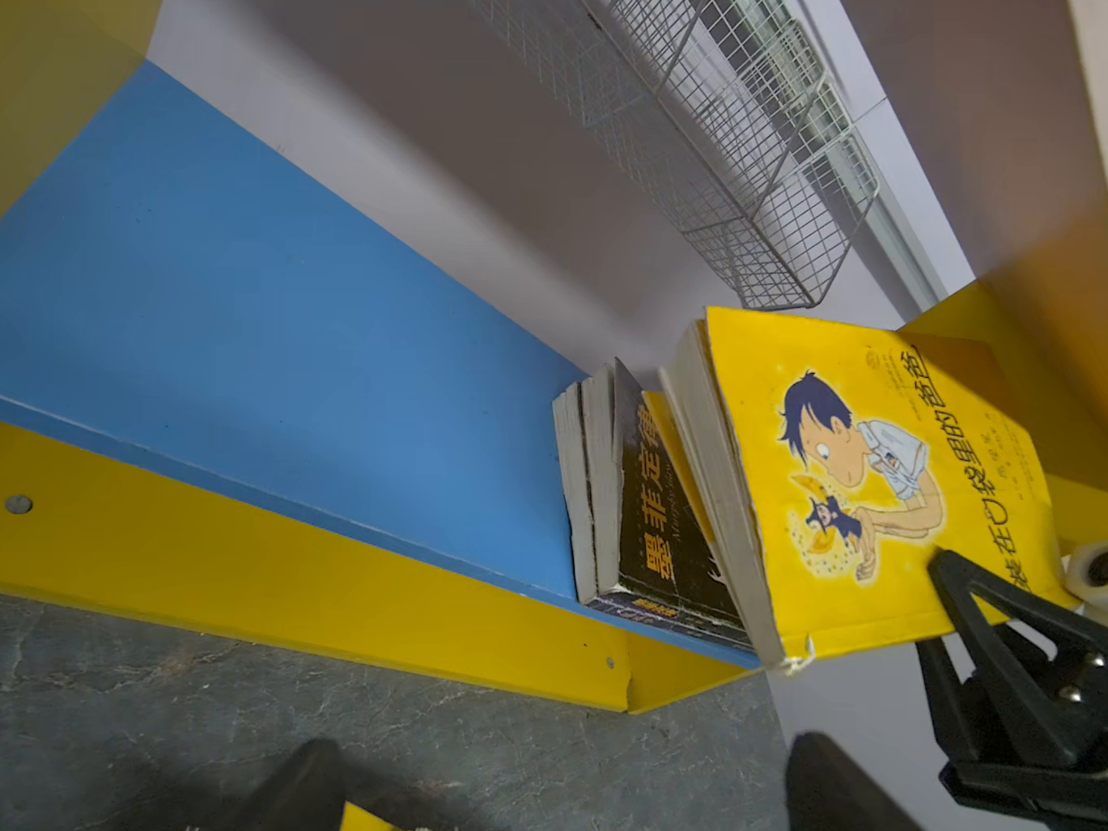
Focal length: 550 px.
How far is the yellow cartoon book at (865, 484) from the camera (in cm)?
25.2
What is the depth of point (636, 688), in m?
0.515
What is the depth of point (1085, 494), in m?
0.329
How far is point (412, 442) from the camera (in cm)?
27.8
